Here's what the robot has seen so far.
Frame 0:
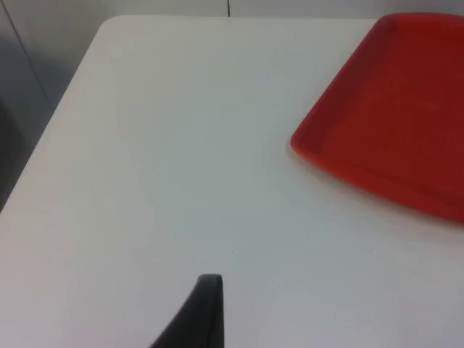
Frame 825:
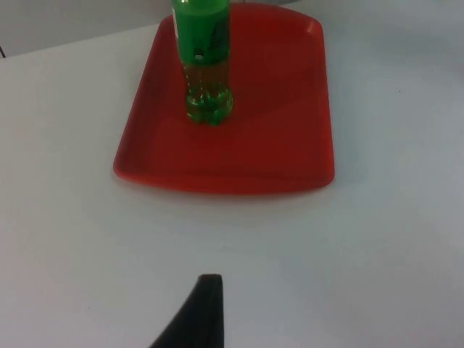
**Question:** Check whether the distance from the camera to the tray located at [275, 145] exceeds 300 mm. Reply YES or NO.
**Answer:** YES

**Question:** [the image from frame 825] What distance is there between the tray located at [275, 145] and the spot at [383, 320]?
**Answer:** 238 mm

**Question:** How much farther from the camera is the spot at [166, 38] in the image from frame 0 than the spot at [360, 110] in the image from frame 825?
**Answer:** 118 mm

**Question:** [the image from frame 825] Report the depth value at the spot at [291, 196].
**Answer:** 499 mm

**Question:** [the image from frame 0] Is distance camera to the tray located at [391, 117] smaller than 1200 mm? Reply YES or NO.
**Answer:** YES

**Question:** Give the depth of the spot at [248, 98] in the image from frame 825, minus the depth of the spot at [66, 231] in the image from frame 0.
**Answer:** 130 mm

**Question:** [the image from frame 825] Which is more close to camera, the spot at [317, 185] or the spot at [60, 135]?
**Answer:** the spot at [317, 185]

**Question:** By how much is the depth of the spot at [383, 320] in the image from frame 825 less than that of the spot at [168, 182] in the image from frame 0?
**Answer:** 109 mm

